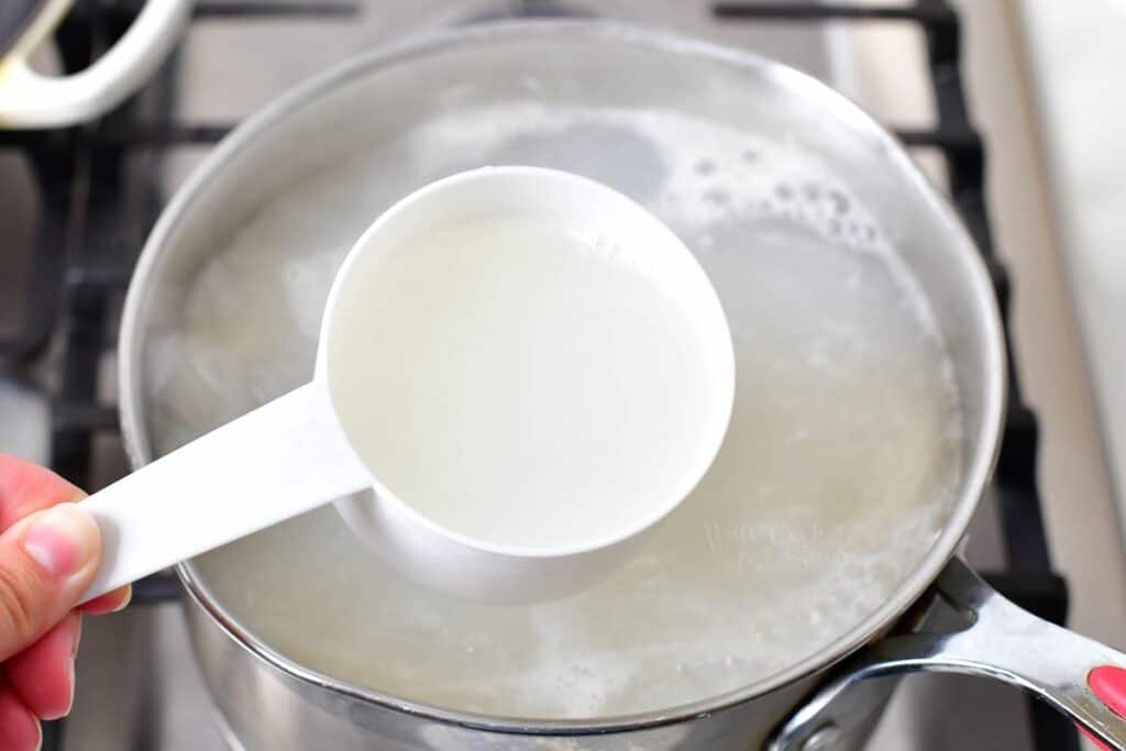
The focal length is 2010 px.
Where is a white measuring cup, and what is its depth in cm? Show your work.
Location: (330, 460)
Edges: (87, 591), (713, 293)
Apparent size = √((713 - 87)² + (591 - 293)²) = 693 px
Physical size ≈ 13.7 cm
Depth = focal length × physical size / apparent size = 2010 × 13.7 / 693 = 39.7 cm
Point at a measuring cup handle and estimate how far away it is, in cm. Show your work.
Location: (224, 486)
Edges: (83, 597), (341, 430)
Apparent size = √((341 - 83)² + (597 - 430)²) = 307 px
Physical size ≈ 6.0 cm
Depth = focal length × physical size / apparent size = 2010 × 6.0 / 307 = 39.3 cm
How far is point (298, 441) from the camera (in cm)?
38.9
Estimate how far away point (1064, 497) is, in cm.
52.7
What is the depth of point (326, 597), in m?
0.436
